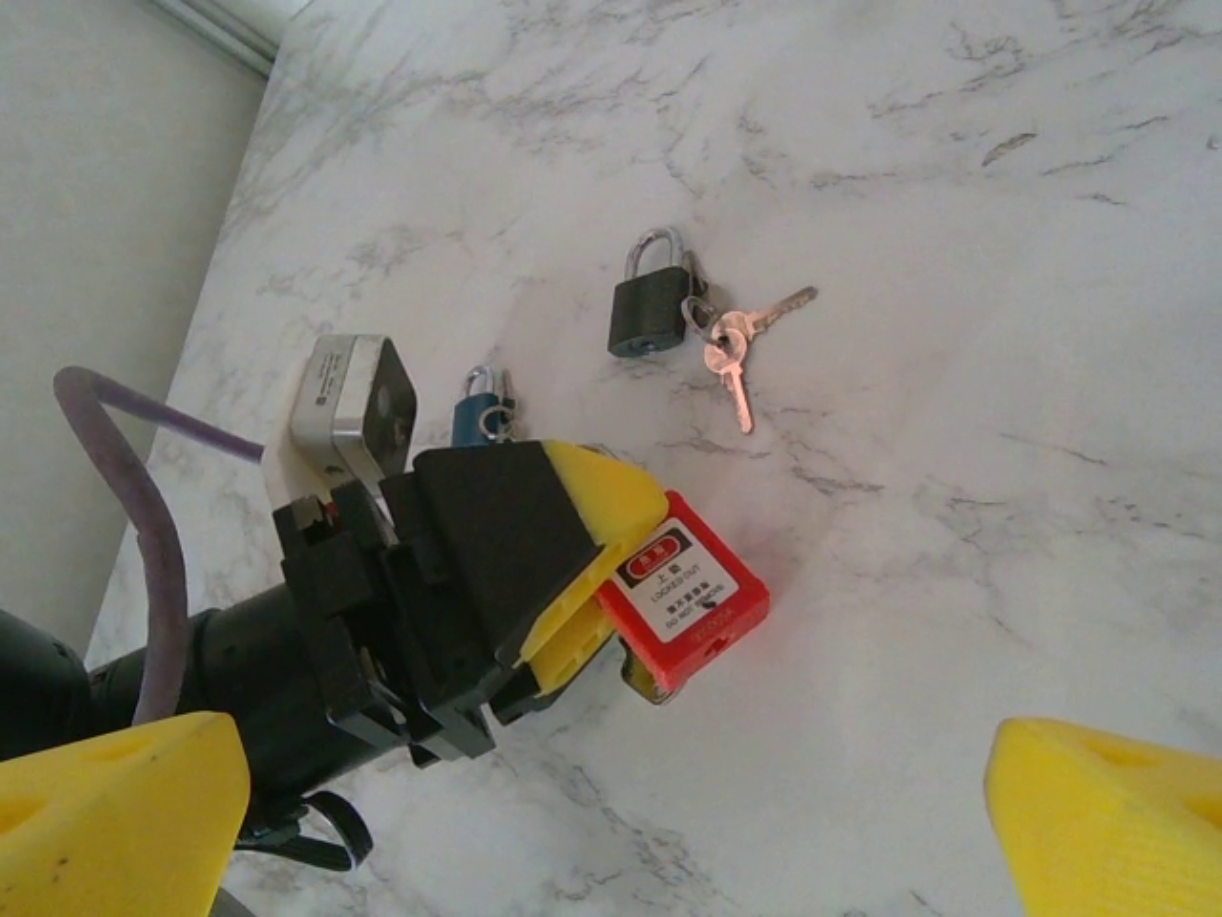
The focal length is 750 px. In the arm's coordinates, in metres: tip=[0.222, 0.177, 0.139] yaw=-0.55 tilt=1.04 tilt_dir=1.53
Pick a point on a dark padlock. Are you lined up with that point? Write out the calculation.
Dark padlock: pixel (650, 308)
Spot straight below the gripper: (954, 778)
Error right in the picture ≈ -0.073 m
Error up in the picture ≈ 0.161 m
Picture right, in the arm's axes = (cos(yaw), sin(yaw)) = (cos(-0.55), sin(-0.55)) = (0.853, -0.523)
Picture up, in the arm's axes = (-sin(yaw), cos(yaw)) = (0.523, 0.853)
Move = error right × picture right + error up × picture up = -0.073 × (0.853, -0.523) + 0.161 × (0.523, 0.853) = (0.022, 0.176) m
Goal = tip + move = (0.222, 0.177) + (0.022, 0.176) = (0.244, 0.353) m
Distance to move = √(0.022² + 0.176²) = 0.177 m
Lined up (within 0.02 m)? 0.177 ≥ 0.02, so no
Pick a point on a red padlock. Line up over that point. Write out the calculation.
Red padlock: pixel (678, 595)
Spot straight below the gripper: (954, 778)
Error right in the picture ≈ -0.056 m
Error up in the picture ≈ 0.049 m
Picture right, in the arm's axes = (cos(yaw), sin(yaw)) = (cos(-0.55), sin(-0.55)) = (0.853, -0.523)
Picture up, in the arm's axes = (-sin(yaw), cos(yaw)) = (0.523, 0.853)
Move = error right × picture right + error up × picture up = -0.056 × (0.853, -0.523) + 0.049 × (0.523, 0.853) = (-0.022, 0.071) m
Goal = tip + move = (0.222, 0.177) + (-0.022, 0.071) = (0.200, 0.248) m
Distance to move = √((-0.022)² + 0.071²) = 0.074 m
Lined up before moving (within 0.02 m)? 0.074 ≥ 0.02, so no
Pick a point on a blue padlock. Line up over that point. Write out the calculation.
Blue padlock: pixel (482, 409)
Spot straight below the gripper: (954, 778)
Error right in the picture ≈ -0.169 m
Error up in the picture ≈ 0.153 m
Picture right, in the arm's axes = (cos(yaw), sin(yaw)) = (cos(-0.55), sin(-0.55)) = (0.853, -0.523)
Picture up, in the arm's axes = (-sin(yaw), cos(yaw)) = (0.523, 0.853)
Move = error right × picture right + error up × picture up = -0.169 × (0.853, -0.523) + 0.153 × (0.523, 0.853) = (-0.064, 0.219) m
Goal = tip + move = (0.222, 0.177) + (-0.064, 0.219) = (0.158, 0.396) m
Distance to move = √((-0.064)² + 0.219²) = 0.228 m
Lined up before moving (within 0.02 m)? 0.228 ≥ 0.02, so no
